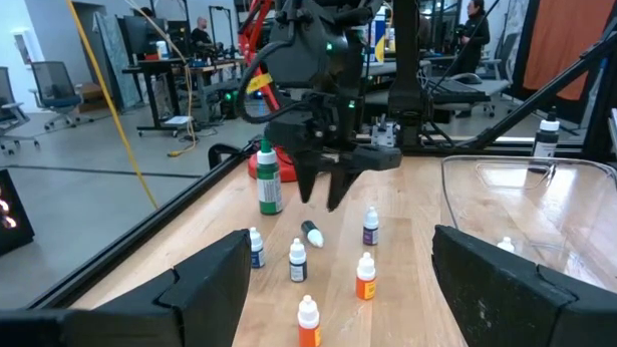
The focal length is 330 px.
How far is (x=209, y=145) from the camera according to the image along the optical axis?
11.592 feet

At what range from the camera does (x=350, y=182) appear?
38.8 centimetres

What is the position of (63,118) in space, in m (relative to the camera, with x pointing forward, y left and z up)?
(4.696, 3.558, 0.794)

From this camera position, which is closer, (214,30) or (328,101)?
(328,101)

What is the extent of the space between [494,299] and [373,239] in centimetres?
32.9

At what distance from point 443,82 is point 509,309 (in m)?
1.124

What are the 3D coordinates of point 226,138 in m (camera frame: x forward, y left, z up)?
(3.624, 0.915, 0.384)

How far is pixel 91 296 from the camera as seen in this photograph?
336 millimetres

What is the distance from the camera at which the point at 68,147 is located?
380.7 centimetres

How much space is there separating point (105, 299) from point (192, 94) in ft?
12.366

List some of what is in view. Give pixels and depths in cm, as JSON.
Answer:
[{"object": "larger green-topped bottle", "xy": [270, 180], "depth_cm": 47.6}]

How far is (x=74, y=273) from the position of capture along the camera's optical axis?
1.148 feet

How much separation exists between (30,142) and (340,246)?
17.061 ft

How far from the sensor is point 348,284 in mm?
336

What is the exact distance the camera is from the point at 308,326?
0.254 m

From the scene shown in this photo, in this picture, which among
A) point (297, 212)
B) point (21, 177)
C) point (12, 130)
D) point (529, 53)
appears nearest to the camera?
point (297, 212)

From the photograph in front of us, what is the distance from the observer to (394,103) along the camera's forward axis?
0.683 m

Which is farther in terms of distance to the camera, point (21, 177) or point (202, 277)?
point (21, 177)
